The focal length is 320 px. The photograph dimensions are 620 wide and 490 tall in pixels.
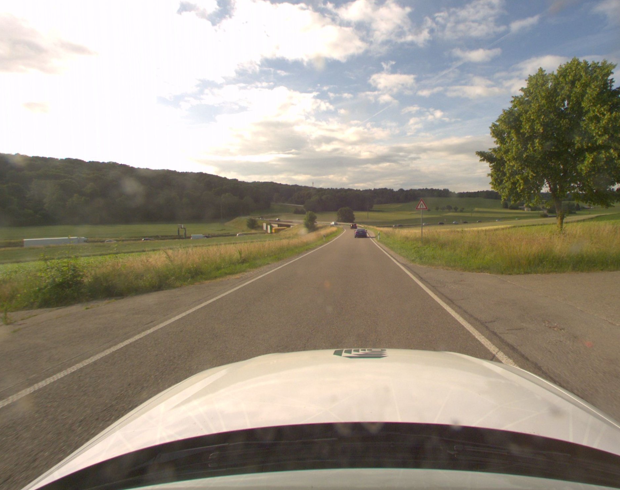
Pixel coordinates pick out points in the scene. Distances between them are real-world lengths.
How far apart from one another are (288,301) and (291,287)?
173 cm

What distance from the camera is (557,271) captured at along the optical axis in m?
8.75

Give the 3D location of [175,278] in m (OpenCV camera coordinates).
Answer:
(-4.33, 1.08, 11.51)

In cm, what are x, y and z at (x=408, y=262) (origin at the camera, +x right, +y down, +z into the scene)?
(461, 82, 1446)

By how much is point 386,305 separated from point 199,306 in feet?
12.4

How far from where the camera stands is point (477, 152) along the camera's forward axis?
18.4m

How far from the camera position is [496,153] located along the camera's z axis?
680 inches

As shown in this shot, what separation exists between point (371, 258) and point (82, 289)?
1122 cm

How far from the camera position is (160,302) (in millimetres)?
7981

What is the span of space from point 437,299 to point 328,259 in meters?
9.62

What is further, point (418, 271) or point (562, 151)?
point (562, 151)

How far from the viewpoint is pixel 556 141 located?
14.7 m

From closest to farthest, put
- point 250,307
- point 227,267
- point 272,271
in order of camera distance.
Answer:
1. point 250,307
2. point 272,271
3. point 227,267

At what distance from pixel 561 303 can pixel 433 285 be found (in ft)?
9.74

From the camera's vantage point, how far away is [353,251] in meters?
21.2

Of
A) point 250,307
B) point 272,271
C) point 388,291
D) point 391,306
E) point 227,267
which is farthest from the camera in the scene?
point 227,267

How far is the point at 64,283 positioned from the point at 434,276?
1102 centimetres

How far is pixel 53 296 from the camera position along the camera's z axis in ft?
33.6

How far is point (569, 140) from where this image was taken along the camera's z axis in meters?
15.3

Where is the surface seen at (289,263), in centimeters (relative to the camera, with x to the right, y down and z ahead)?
(-86, 83, 1506)

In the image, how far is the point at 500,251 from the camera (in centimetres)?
1040

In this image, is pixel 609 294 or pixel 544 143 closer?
pixel 609 294

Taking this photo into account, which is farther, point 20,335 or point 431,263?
point 431,263
